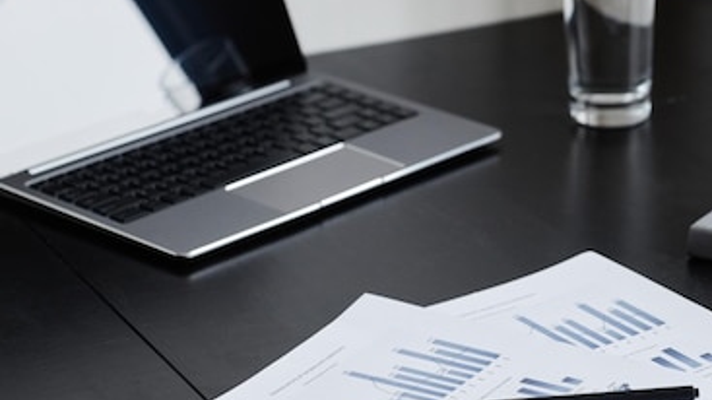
(1) I'd like the distance from the camera to the laptop keyboard at pixel (220, 150). Roughly is fine.
Solution: around 1.8 m
(2) Along the viewing direction, how far away is the glass of water at pixel (610, 12)? Roughly is fine.
Solution: around 1.9 m
(3) Roughly how far is the laptop keyboard at pixel (220, 150) from the glass of water at pixel (610, 12) in the actual scene? Roughly is fine.
Solution: around 0.3 m
(4) The spot at (251, 55) and the spot at (70, 391): which is further from the camera?
Solution: the spot at (251, 55)
(5) Please give distance of the spot at (243, 358) from the spot at (251, 55). Roughly is fine.
Solution: around 0.4 m
(6) what depth is the spot at (243, 358) at
Roughly is fine.
Solution: around 1.6 m
(7) From the camera, how far is the spot at (103, 191)? Roughly is fine.
Solution: around 1.8 m
